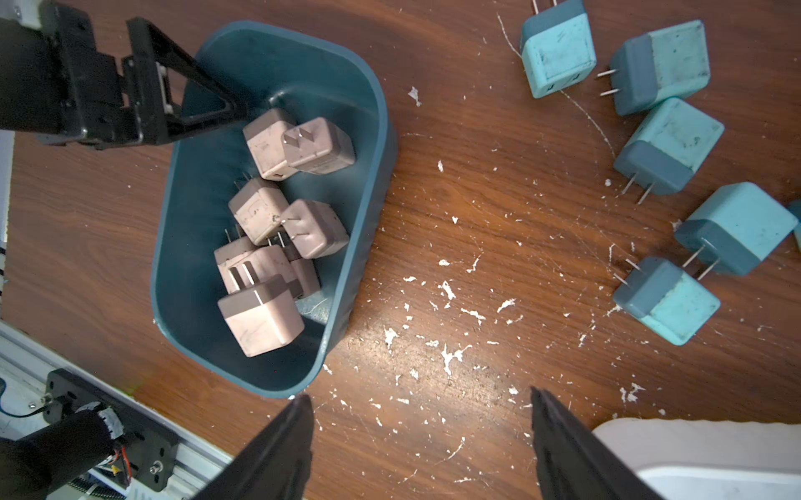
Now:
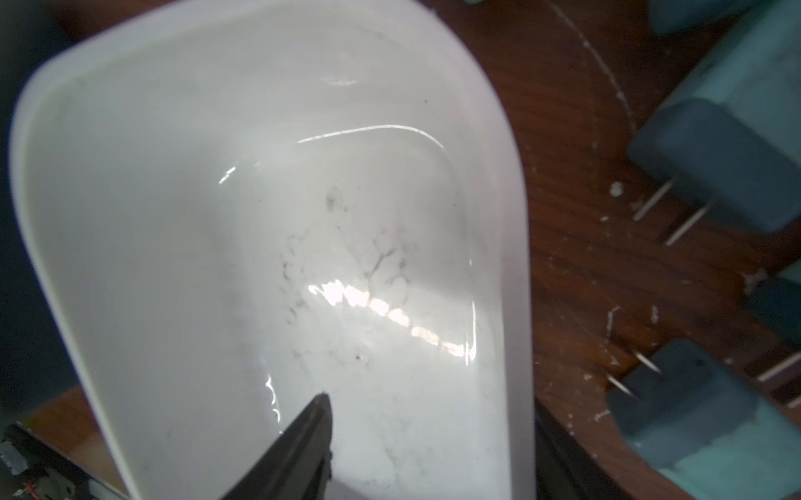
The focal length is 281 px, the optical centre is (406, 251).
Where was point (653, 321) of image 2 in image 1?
[632, 250]
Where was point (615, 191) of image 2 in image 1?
[607, 183]
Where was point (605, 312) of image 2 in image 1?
[607, 247]
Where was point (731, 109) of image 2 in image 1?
[651, 142]
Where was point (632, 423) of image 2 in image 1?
[627, 297]
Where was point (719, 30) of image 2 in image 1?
[645, 114]
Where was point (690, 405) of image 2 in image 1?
[653, 278]
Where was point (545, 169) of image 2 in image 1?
[573, 172]
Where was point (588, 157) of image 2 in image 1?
[593, 167]
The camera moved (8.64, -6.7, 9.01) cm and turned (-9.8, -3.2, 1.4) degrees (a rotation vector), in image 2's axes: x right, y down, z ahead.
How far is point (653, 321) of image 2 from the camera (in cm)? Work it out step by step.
In image 1: (632, 250)
Lens distortion: small
With the camera's turn undone = (632, 250) rotated by (9.8, 3.2, -1.4) degrees = (663, 194)
Shift in y = 194 − 321 = -127 px
Pixels from centre = 194 − 251 = -57 px
Depth = (focal length × move down − pixels from centre × move ahead) ÷ shift = (281 × (-6.7) − (-57) × 9.01) ÷ (-127) = (-1882.7 − (-513.57)) ÷ (-127) = -1369.13 ÷ (-127) = 10.8 cm
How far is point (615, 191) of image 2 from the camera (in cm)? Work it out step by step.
In image 1: (607, 183)
Lens distortion: small
With the camera's turn undone = (607, 183) rotated by (9.8, 3.2, -1.4) degrees = (643, 119)
Shift in y = 119 − 191 = -72 px
Pixels from centre = 119 − 251 = -132 px
Depth = (focal length × move down − pixels from centre × move ahead) ÷ shift = (281 × (-6.7) − (-132) × 9.01) ÷ (-72) = (-1882.7 − (-1189.32)) ÷ (-72) = -693.38 ÷ (-72) = 9.6 cm
